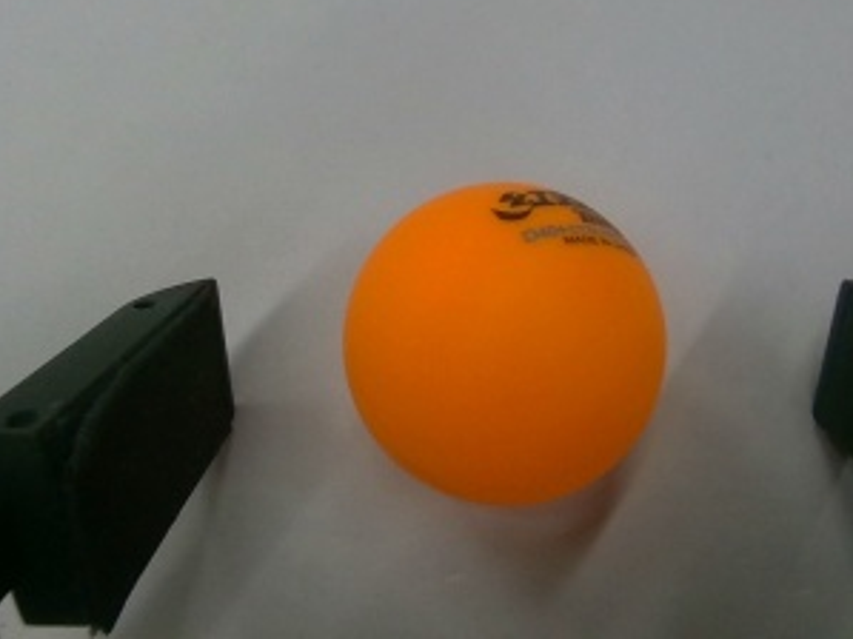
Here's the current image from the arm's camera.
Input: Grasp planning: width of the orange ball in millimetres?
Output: Around 38 mm, I'd say.
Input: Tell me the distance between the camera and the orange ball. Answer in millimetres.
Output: Close to 65 mm.
